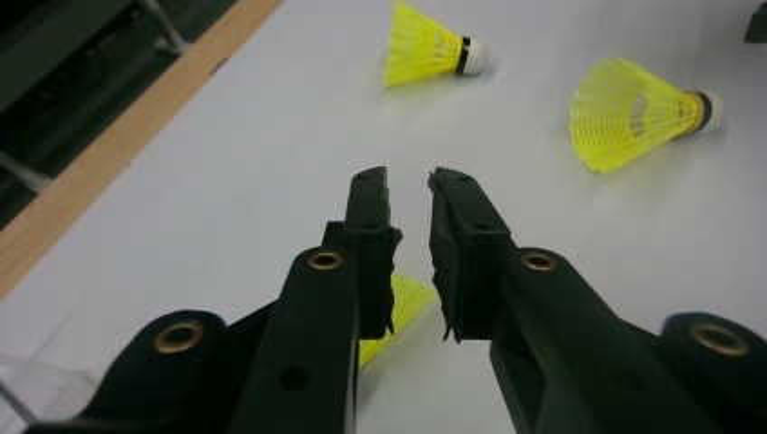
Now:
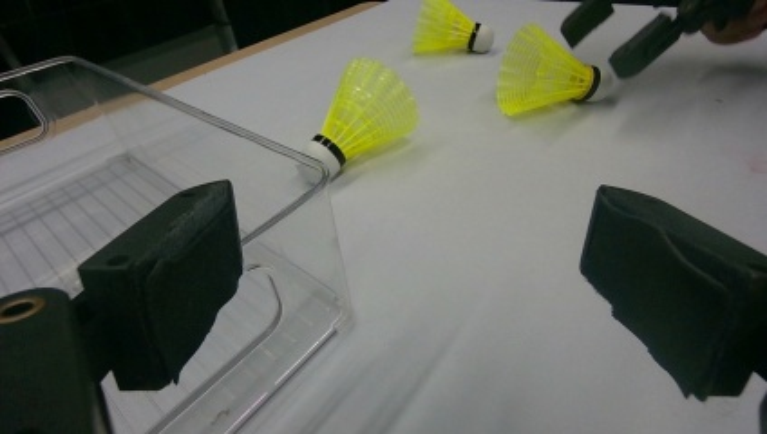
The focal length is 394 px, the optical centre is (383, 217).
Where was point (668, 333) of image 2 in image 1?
on the gripper
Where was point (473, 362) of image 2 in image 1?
out of view
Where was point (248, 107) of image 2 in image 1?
[205, 232]
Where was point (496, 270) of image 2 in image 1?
out of view
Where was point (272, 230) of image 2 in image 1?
moved
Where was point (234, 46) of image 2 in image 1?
out of view
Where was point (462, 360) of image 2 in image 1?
out of view
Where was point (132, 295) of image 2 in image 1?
on the gripper
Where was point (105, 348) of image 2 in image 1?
on the gripper
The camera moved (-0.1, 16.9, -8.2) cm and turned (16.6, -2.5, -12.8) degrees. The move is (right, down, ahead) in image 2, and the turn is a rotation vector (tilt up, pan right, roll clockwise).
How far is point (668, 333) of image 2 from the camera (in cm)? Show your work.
Match in image 1: it moves with the camera, so can't triangulate
Depth: about 6.8 cm
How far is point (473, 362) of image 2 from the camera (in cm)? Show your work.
Match in image 1: out of view, so can't triangulate
Depth: about 15.8 cm
